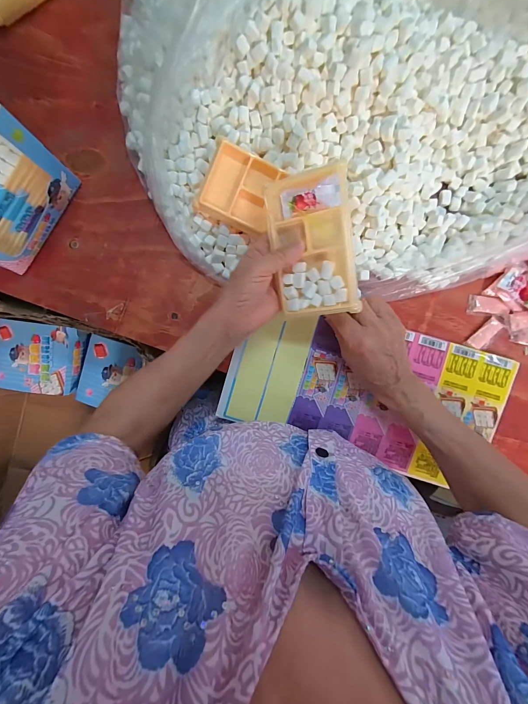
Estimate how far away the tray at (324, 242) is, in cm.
29.7
